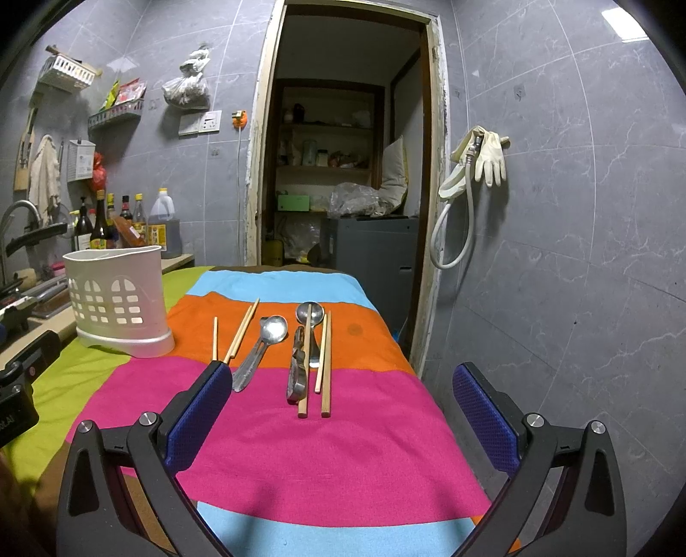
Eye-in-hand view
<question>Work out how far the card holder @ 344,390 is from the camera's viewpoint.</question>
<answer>not in view</answer>
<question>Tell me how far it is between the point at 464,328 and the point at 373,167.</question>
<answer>approx. 161.3 cm</answer>
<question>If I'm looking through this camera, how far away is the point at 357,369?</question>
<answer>approx. 27.8 cm</answer>
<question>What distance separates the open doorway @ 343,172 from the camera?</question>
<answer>approx. 210.8 cm</answer>
